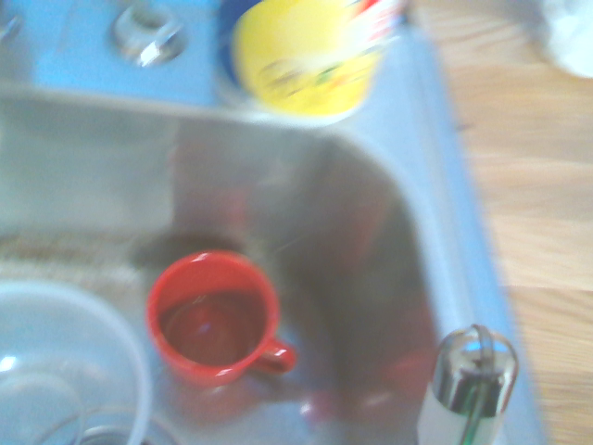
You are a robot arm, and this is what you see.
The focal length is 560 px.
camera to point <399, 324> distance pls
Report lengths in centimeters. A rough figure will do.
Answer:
33 cm.
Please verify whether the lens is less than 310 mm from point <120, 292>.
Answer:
Nope.
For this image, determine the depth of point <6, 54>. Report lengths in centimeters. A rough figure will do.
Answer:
32 cm.
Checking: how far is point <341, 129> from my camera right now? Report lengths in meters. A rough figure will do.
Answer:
0.34 m.
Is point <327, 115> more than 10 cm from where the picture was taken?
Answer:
Yep.
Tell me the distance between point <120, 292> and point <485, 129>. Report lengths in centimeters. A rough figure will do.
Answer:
30 cm.
